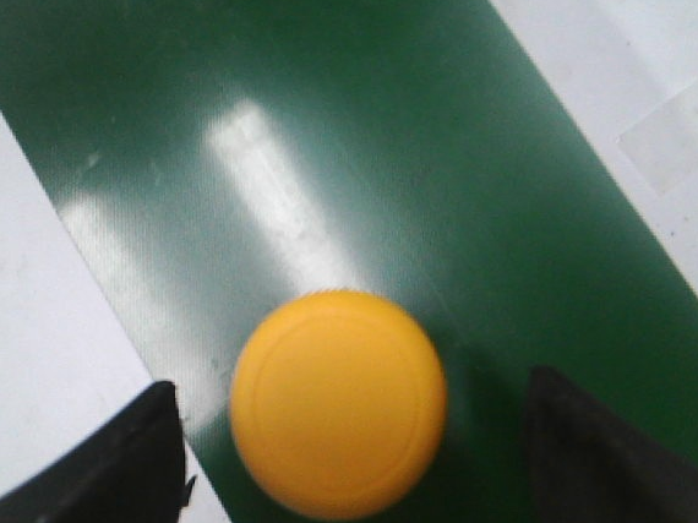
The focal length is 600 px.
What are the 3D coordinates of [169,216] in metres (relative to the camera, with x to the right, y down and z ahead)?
(-0.055, -0.014, 0.185)

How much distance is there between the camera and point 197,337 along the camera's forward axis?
180mm

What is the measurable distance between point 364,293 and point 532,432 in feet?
0.141

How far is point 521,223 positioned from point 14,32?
0.563 ft

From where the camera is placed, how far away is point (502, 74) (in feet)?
0.618

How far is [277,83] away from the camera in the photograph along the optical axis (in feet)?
0.625

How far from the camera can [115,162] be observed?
0.188 metres

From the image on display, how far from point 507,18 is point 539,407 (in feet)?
0.674

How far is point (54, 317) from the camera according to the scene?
25.3 cm

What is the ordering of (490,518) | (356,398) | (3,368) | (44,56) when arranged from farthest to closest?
1. (3,368)
2. (44,56)
3. (490,518)
4. (356,398)

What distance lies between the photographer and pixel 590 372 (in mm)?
176

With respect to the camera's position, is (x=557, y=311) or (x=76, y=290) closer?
(x=557, y=311)

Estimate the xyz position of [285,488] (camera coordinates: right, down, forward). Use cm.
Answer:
(-0.9, 3.4, 9.1)

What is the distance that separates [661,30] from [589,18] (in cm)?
3.1

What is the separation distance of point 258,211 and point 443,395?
106 mm

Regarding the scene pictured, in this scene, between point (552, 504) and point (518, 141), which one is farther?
point (518, 141)

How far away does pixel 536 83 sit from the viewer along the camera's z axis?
187mm

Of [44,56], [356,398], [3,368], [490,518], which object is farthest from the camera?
[3,368]

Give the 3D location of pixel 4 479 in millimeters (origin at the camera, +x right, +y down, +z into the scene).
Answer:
(-138, 88, 245)

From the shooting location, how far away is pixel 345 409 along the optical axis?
92 millimetres

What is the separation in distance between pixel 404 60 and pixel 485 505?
5.32 inches

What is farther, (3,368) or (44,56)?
(3,368)

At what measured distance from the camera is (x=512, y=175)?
18.4 centimetres
